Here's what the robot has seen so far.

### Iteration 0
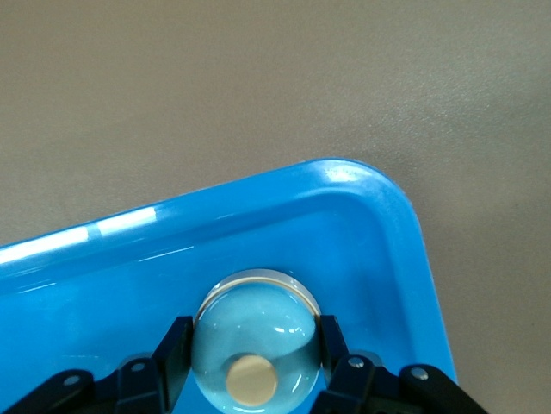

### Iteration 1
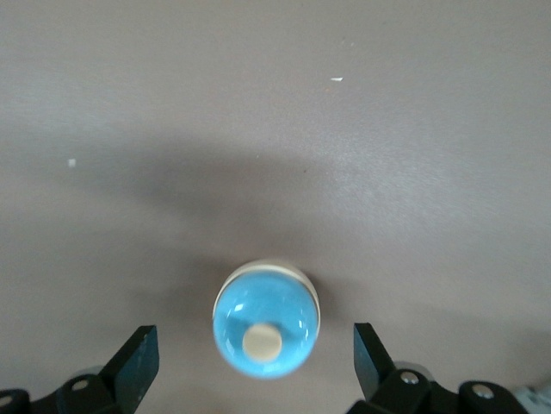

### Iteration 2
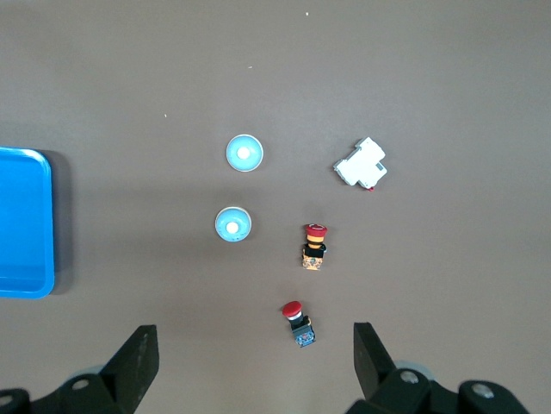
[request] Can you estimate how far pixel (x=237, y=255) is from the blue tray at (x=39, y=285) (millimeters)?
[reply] ~357mm.
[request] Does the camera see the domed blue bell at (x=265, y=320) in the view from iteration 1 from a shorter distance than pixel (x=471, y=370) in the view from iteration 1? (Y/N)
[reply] Y.
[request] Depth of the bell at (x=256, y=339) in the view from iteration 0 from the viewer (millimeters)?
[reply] ~131mm.
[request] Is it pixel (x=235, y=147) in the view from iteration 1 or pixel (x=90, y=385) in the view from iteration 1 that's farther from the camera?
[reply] Pixel (x=235, y=147) in the view from iteration 1.
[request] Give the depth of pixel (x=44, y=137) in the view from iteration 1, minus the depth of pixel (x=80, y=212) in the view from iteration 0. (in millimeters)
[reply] 28mm.
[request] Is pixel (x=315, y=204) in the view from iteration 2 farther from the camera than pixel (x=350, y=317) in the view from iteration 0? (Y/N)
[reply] Y.
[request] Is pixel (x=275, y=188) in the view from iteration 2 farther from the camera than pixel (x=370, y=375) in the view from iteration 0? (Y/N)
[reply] Y.
